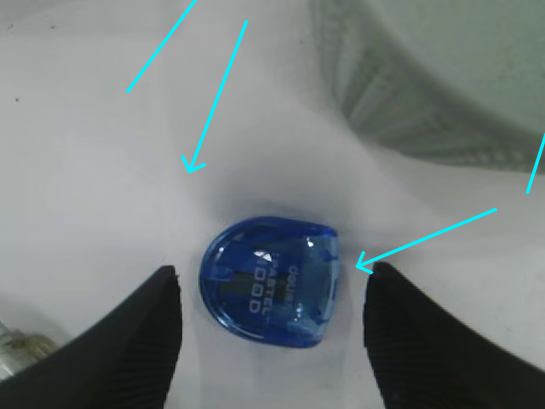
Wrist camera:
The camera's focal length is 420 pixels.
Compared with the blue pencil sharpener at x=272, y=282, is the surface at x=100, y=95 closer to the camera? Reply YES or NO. NO
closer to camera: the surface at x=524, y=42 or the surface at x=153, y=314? surface at x=153, y=314
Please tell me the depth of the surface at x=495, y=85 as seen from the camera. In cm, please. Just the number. 13.4
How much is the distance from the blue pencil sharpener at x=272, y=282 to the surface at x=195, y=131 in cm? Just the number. 5.7
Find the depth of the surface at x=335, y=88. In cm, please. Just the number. 13.9
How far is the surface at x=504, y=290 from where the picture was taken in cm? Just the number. 13.5
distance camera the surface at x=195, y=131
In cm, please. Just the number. 14.1
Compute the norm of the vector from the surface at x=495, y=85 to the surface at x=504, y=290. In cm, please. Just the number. 6.5
